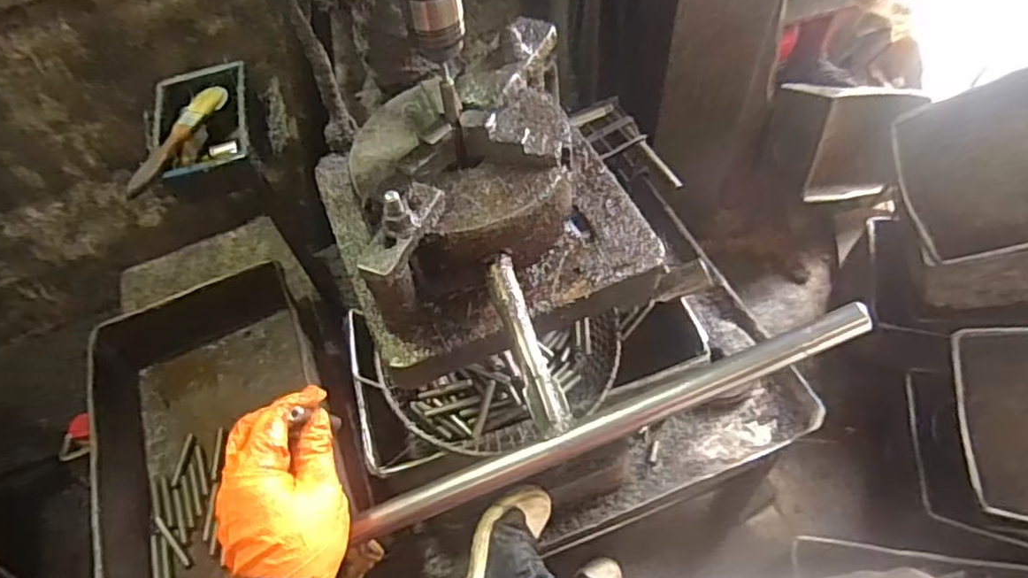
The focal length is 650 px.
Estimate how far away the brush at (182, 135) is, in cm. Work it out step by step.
Opposite edges: (225, 89), (125, 195)
Physical size parallel to the image plane ≈ 14.6 cm
Size in the image = √((225 − 125)² + (195 − 89)²) = 146 px
Depth = focal length × physical size / size in the image = 650 × 14.6 / 146 = 65.0 cm
